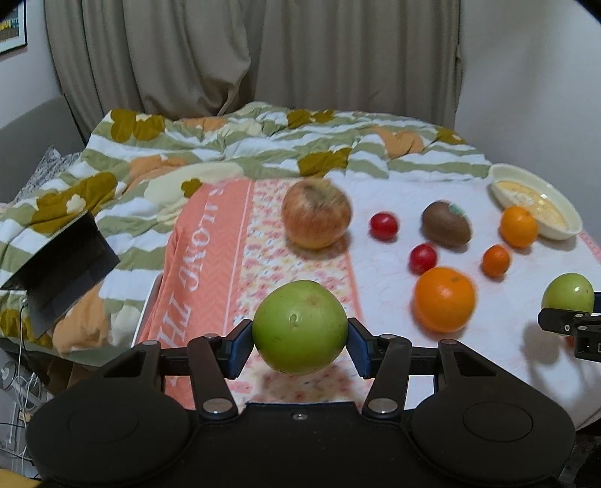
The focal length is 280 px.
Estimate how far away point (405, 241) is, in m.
0.30
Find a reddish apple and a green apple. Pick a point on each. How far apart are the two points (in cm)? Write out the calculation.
Reddish apple: at (316, 213), depth ≈ 25.3 cm
Green apple: at (299, 327), depth ≈ 12.6 cm
Difference in the image plane ≈ 7.6 cm
Depth difference = 25.3 - 12.6 = 12.7 cm
Total distance = √(difference in the image plane² + depth difference²) = √(7.6² + 12.7²) = 14.8 cm
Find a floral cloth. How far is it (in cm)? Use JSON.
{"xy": [263, 240], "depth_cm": 30.6}
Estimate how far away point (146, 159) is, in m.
0.79
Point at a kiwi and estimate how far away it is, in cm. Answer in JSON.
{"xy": [446, 223], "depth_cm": 27.9}
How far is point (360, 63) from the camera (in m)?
1.16
